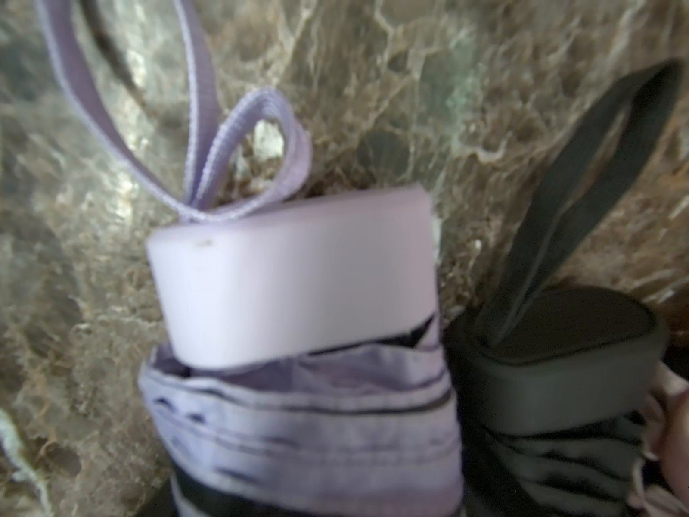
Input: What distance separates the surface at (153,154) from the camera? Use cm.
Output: 5.8
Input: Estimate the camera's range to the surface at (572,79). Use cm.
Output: 7.4
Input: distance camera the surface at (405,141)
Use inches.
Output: 2.8
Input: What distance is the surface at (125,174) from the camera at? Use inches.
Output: 2.3
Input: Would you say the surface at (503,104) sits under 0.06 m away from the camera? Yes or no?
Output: no
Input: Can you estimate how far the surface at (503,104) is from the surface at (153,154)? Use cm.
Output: 8.0
